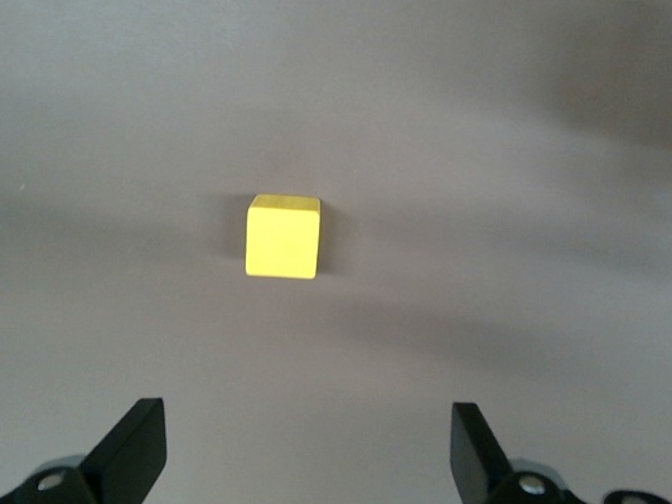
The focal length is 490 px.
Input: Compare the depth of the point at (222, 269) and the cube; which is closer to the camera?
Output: The cube.
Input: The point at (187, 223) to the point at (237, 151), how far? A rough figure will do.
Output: 71 millimeters.
